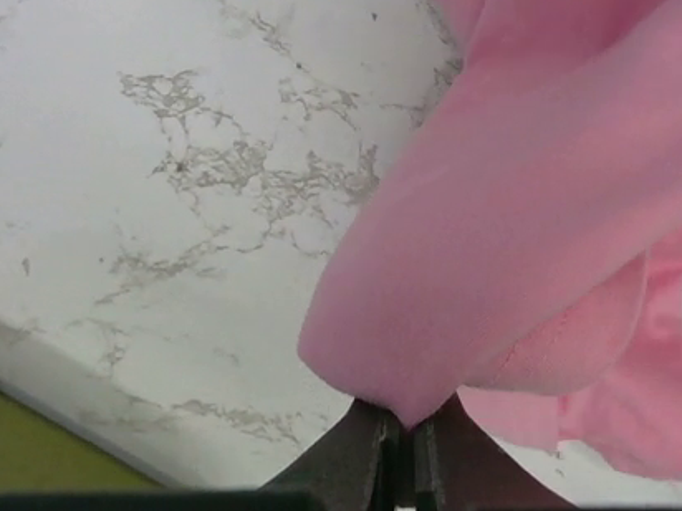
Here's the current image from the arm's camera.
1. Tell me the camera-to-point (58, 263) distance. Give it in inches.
roughly 16.9 in
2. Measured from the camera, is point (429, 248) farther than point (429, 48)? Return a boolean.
false
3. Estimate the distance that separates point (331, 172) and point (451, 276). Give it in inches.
roughly 8.6 in
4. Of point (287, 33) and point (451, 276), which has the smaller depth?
point (451, 276)
